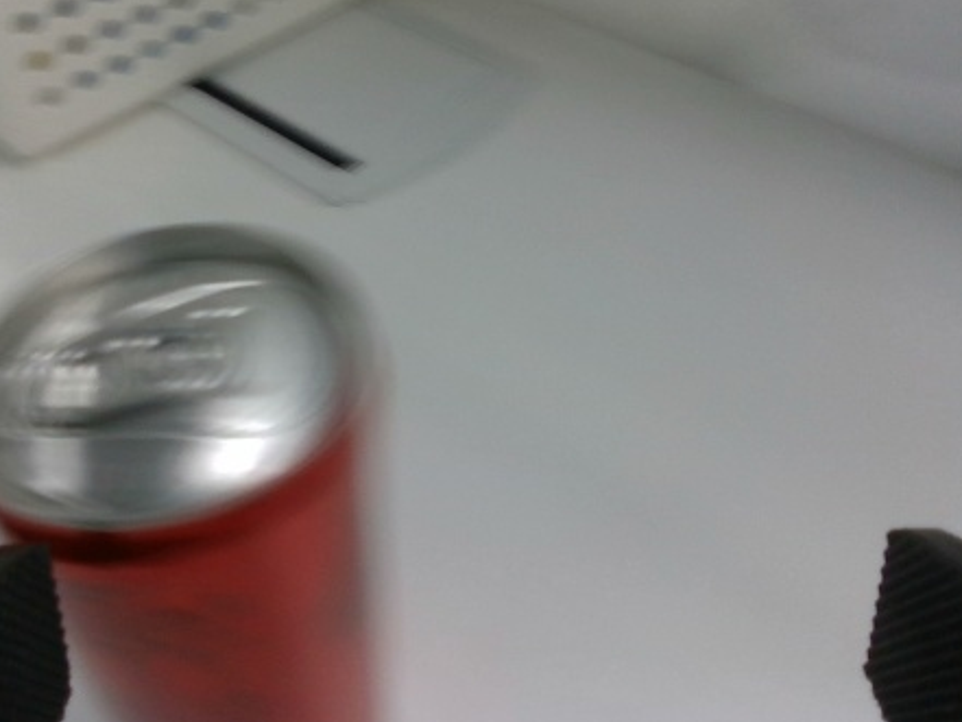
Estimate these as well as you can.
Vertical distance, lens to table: 0.248 metres
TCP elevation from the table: 0.137 metres
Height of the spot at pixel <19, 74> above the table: 0.037 metres
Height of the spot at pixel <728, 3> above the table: 0.036 metres
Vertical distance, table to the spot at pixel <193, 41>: 0.018 metres
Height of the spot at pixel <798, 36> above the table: 0.033 metres
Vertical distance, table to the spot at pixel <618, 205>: 0.000 metres
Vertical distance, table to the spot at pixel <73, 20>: 0.049 metres
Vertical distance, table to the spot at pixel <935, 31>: 0.052 metres
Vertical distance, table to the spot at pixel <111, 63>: 0.026 metres
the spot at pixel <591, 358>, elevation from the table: 0.000 metres
